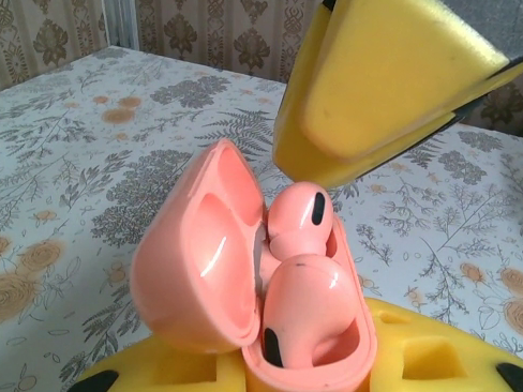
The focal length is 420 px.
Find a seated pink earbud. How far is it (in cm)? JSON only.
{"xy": [310, 303], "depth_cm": 6.2}
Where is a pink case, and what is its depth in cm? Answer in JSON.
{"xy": [193, 273], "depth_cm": 5.2}
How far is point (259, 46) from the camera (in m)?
0.728
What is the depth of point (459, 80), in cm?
8.0
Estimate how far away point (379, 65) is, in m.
0.083
